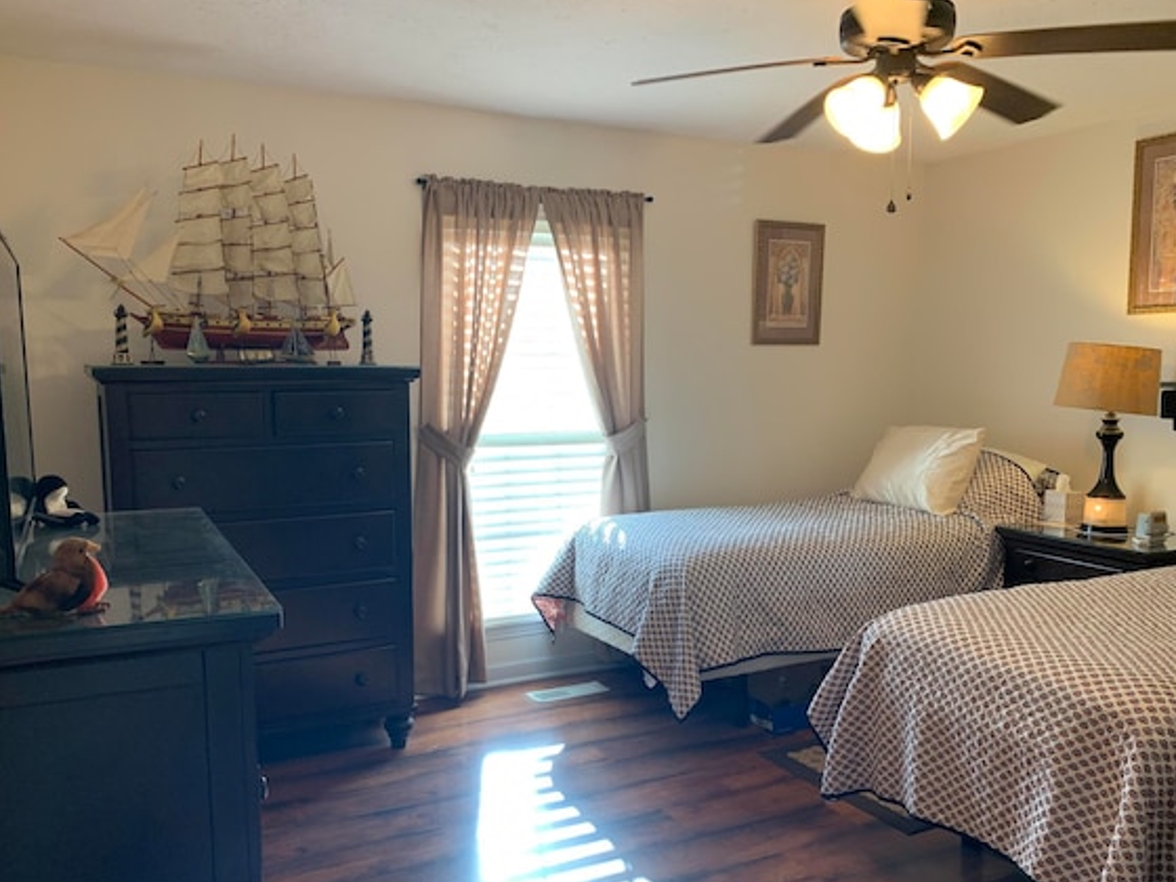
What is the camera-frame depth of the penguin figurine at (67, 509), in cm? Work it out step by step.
Opposite edges: (33, 516), (99, 517)
Physical span across the line of sight ≈ 14.4 cm
Span in pixels = √((99 − 33)² + (517 − 516)²) = 66 px
Focal length ≈ 1000 px
Depth = focal length × physical span ÷ span in pixels = 1000 × 14.4 ÷ 66 = 218.2 cm
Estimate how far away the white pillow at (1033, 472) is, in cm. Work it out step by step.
Opposite edges: (985, 448), (1072, 491)
Physical span across the line of sight ≈ 42.2 cm
Span in pixels = √((1072 − 985)² + (491 − 448)²) = 97 px
Depth = focal length × physical span ÷ span in pixels = 1000 × 42.2 ÷ 97 = 435.1 cm
